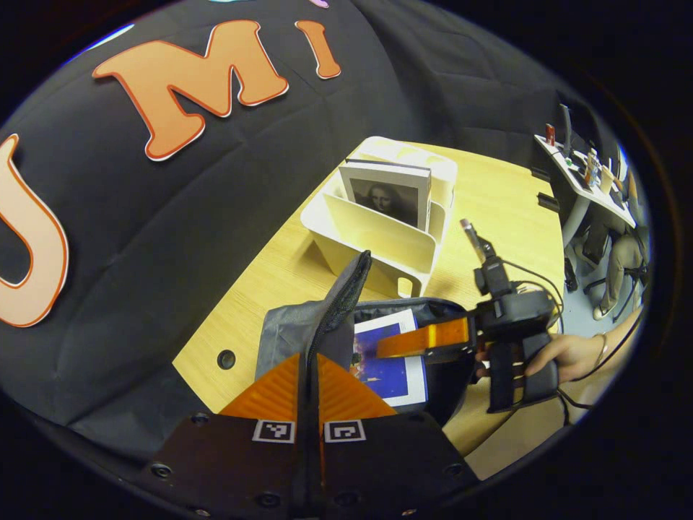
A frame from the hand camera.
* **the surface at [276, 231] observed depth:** 0.652 m
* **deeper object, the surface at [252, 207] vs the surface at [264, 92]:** the surface at [252, 207]
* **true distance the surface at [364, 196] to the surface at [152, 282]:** 0.459 m
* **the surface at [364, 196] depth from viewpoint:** 0.437 m
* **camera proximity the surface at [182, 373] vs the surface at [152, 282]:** the surface at [152, 282]
